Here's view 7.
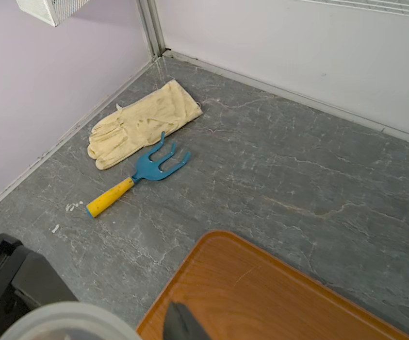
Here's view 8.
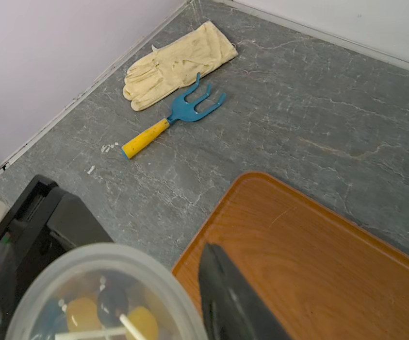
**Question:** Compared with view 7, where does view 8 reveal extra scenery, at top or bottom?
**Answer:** bottom

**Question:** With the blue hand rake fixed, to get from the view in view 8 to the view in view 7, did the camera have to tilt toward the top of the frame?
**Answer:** yes

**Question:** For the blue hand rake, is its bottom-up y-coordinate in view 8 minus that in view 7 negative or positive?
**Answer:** positive

